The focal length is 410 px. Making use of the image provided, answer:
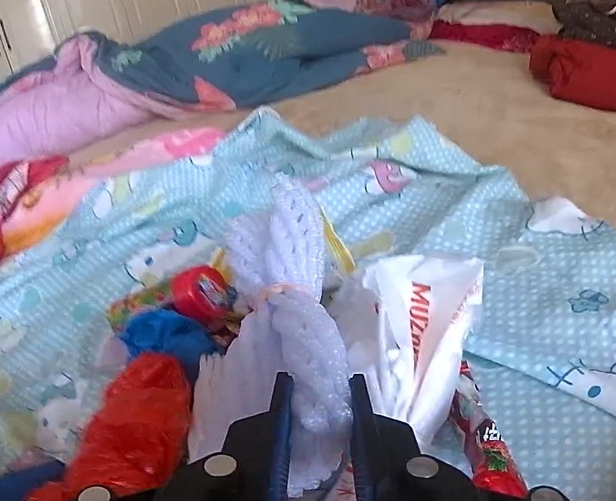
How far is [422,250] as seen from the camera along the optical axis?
0.269 m

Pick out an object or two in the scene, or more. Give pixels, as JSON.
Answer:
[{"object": "white foam net sleeve", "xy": [303, 335]}]

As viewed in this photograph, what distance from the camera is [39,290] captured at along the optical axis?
0.354 m

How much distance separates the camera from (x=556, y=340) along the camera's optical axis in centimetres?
18.7

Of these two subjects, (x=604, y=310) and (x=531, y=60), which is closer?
(x=604, y=310)

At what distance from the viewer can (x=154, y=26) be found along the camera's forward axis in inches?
89.15

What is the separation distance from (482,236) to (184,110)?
2.464 feet

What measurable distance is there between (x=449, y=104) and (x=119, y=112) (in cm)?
79.6

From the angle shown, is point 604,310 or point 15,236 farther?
point 15,236

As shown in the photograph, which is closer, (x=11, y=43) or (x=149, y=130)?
(x=149, y=130)

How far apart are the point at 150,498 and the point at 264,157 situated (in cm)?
42.8

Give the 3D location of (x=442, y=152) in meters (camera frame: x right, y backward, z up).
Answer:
(0.127, -0.369, 0.095)

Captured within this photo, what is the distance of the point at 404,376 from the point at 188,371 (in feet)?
0.345

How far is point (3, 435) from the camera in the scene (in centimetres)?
22.2

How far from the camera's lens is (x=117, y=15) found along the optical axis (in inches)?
82.71

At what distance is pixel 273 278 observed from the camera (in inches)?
6.79

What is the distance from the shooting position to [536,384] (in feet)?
0.574

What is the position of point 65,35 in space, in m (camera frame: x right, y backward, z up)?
(-1.517, -1.986, 1.380)
